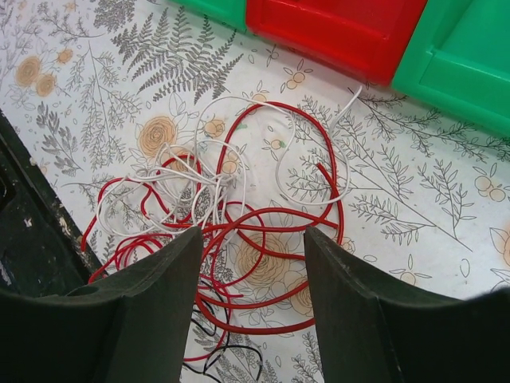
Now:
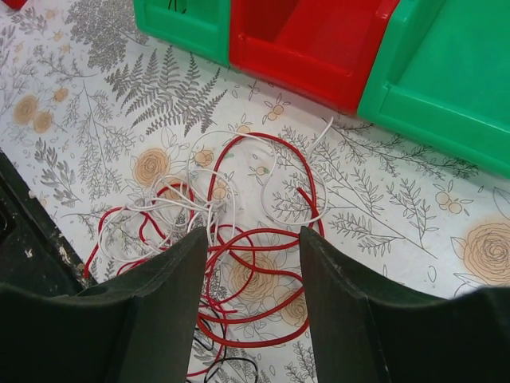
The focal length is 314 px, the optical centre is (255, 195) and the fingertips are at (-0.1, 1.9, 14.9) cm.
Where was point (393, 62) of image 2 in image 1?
[443, 20]
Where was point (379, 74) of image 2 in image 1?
[424, 37]
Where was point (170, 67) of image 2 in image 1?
[182, 28]
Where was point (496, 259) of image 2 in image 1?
out of view
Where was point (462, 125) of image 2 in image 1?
out of view
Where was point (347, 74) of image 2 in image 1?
[384, 37]
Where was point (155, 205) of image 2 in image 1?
[159, 176]
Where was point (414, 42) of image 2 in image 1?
[467, 0]
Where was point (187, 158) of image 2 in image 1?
[195, 127]
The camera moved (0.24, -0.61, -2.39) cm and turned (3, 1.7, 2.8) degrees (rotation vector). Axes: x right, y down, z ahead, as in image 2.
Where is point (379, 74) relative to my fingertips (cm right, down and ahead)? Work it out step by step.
In image 1: (424, 37)
Lens distortion: small
Corrected for the turn = (424, 37) rotated by (-3, -1.7, -2.8) degrees = (401, 52)
Parallax in x = 401 - 379 = 22 px
Pixels from centre = 401 - 255 = 146 px
Depth = (focal length * move right - pixels from centre * move ahead) / parallax = (314 * 0.24 - 146 * (-2.39)) / 22 = (75.36 - (-348.94)) / 22 = 424.3 / 22 = 19.3 cm
Right of the camera = (x - centre x) * depth / focal length = (379 - 255) * 19.3 / 314 = 7.6 cm
Down from the camera = (y - centre y) * depth / focal length = (74 - 195) * 19.3 / 314 = -7.4 cm
From the fingertips = (right, down, depth) - fingertips = (7.6, -7.4, 19.3) - (-0.1, 1.9, 14.9) = (7.7, -9.3, 4.4) cm
Between the fingers? no
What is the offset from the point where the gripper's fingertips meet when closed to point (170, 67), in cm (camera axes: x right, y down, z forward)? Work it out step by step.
In image 1: (182, 28)
Lens distortion: small
Corrected for the turn = (182, 28) rotated by (-3, -1.7, -2.8) degrees = (167, 51)
Parallax in y = 51 - 67 = -16 px
Pixels from centre = 51 - 195 = -144 px
Depth = (focal length * move down - pixels from centre * move ahead) / parallax = (314 * (-0.61) - (-144) * (-2.39)) / (-16) = (-191.54 - 344.16) / (-16) = -535.7 / (-16) = 33.5 cm
Right of the camera = (x - centre x) * depth / focal length = (170 - 255) * 33.5 / 314 = -9.1 cm
Down from the camera = (y - centre y) * depth / focal length = (67 - 195) * 33.5 / 314 = -13.7 cm
From the fingertips = (right, down, depth) - fingertips = (-9.1, -13.7, 33.5) - (-0.1, 1.9, 14.9) = (-9.0, -15.6, 18.6) cm
Between the fingers? no
